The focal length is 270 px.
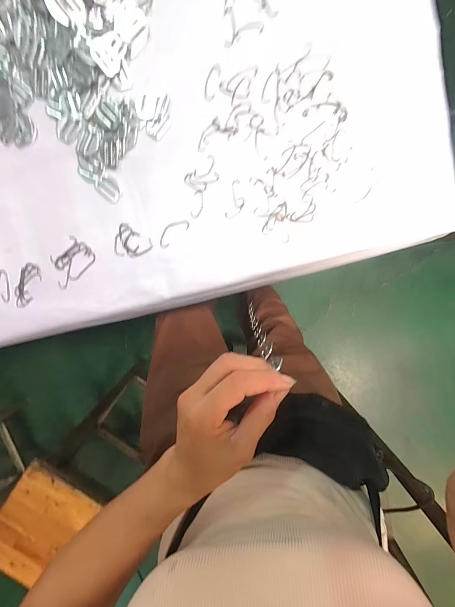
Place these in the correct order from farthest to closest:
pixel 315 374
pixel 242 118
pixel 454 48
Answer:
pixel 454 48
pixel 315 374
pixel 242 118

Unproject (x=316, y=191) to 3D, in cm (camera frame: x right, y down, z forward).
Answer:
(11.0, -13.9, 33.5)

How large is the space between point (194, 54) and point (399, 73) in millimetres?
241

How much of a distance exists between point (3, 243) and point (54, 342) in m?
0.976

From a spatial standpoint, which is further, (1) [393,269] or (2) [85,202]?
(1) [393,269]

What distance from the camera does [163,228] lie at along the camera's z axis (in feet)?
1.131

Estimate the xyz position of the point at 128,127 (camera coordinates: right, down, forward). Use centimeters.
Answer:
(-12.0, -21.3, 32.7)

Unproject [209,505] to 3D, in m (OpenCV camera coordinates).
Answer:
(-0.020, 0.227, 0.304)

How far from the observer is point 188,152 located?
0.333m

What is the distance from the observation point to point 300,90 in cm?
32.1

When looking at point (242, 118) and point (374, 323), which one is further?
point (374, 323)

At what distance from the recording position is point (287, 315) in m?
0.884

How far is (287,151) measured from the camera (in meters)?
0.330

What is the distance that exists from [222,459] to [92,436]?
3.772ft

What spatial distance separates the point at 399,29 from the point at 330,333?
98.2 cm

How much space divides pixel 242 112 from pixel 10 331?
412 millimetres

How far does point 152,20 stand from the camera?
1.027 feet

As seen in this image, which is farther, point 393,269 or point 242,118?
point 393,269

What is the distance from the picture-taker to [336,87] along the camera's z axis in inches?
12.53

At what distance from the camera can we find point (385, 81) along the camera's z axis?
318 millimetres

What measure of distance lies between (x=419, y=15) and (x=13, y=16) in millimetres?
454

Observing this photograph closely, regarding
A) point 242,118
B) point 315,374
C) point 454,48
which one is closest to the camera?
point 242,118

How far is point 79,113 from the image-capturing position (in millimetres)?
326
